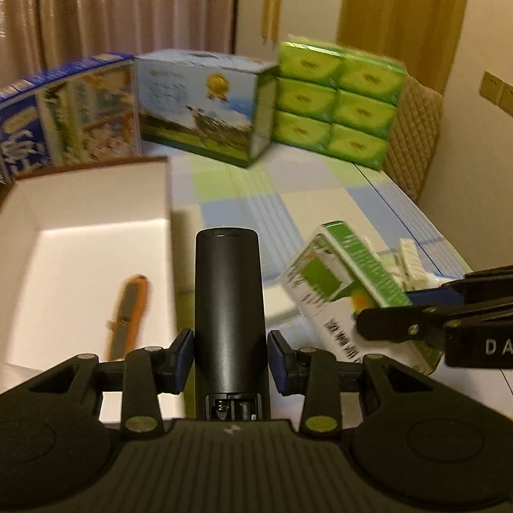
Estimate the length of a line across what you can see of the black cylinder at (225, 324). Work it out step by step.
Real size ~ 3.6 cm
Endpoints: (195, 326), (264, 322)
Apparent size = sqrt((264 - 195)**2 + (326 - 322)**2) = 69 px
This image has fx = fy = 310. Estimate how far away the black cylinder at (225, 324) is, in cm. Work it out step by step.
Depth = focal length * real size / apparent size = 310 * 3.6 / 69 = 16.2 cm
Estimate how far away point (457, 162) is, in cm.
81.8
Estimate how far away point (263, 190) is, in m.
0.556
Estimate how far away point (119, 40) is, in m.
1.078
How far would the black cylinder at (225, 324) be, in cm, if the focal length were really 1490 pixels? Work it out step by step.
Depth = focal length * real size / apparent size = 1490 * 3.6 / 69 = 77.7 cm
